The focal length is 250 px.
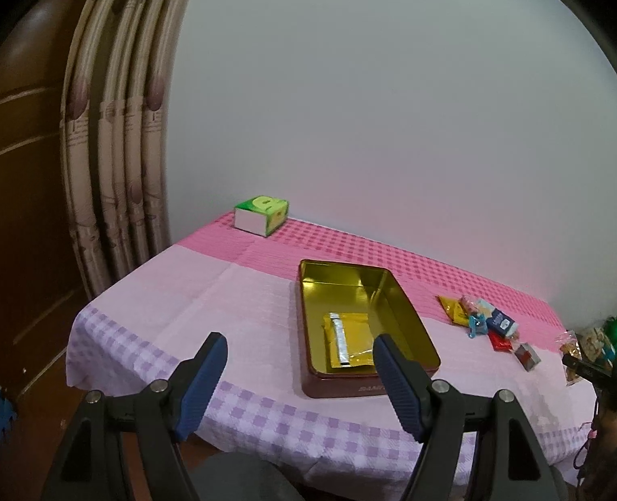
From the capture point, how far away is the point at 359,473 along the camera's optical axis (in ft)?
0.586

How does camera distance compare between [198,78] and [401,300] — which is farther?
[198,78]

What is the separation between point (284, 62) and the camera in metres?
0.558

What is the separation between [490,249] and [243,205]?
729 millimetres

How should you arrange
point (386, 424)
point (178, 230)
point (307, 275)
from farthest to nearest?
1. point (178, 230)
2. point (307, 275)
3. point (386, 424)

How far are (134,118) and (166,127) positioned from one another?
154 mm

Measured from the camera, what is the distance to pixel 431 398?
64 millimetres

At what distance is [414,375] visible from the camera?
75 mm

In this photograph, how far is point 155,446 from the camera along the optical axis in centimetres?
3.9

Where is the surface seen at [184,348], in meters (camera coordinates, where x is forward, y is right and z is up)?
(0.280, -0.165, -0.127)

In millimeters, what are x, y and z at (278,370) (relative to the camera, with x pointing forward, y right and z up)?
(285, -37, -150)

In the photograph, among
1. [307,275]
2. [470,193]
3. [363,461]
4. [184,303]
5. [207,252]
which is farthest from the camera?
[470,193]

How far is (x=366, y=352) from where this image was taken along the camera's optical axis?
313mm

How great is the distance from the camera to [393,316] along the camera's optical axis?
1.347 feet

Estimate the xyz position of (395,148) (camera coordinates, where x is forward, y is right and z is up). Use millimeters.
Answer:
(592, 232, 272)

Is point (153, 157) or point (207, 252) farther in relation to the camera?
point (153, 157)

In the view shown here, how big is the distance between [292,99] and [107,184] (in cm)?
63.6

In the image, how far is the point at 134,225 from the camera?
30.02 inches

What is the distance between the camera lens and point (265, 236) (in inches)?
23.75

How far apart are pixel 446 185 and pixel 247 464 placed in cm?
72.4

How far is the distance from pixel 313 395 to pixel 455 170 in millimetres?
635

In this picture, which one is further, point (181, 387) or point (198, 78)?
point (198, 78)

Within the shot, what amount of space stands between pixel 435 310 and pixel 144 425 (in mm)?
517
